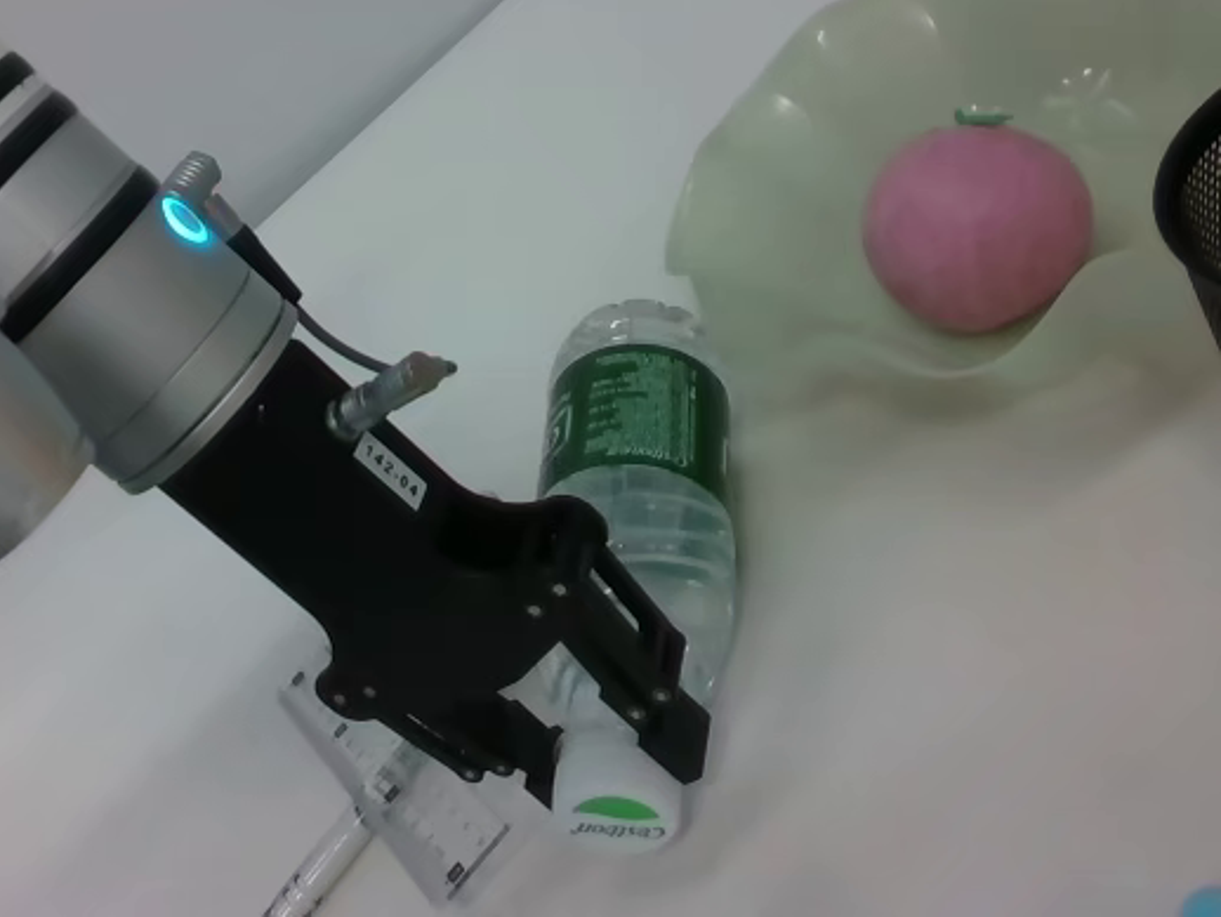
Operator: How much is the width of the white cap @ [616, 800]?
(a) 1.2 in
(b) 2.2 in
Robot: a
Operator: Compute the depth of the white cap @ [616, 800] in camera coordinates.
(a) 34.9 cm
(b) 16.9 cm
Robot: a
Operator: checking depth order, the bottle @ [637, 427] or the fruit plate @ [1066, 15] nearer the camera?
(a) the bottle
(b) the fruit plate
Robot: a
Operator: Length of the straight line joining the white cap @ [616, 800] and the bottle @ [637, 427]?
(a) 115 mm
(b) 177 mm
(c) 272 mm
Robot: a
